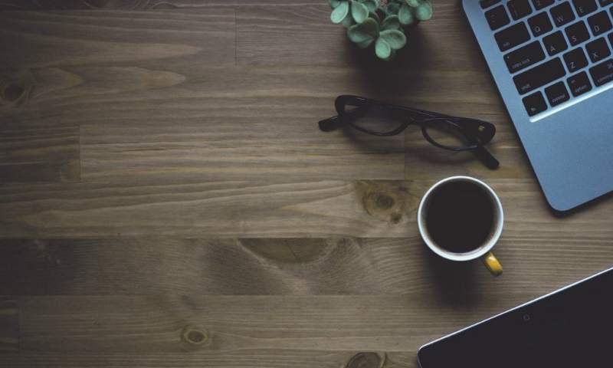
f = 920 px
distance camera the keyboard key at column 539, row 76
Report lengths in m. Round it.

It's about 0.73m away.

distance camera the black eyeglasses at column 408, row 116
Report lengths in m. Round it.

It's about 0.75m away.

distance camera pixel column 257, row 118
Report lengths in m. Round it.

It's about 0.76m away.

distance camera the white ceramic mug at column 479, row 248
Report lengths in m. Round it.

It's about 0.73m away.

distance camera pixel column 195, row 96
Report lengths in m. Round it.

It's about 0.76m away.

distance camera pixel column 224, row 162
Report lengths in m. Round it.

It's about 0.76m away.

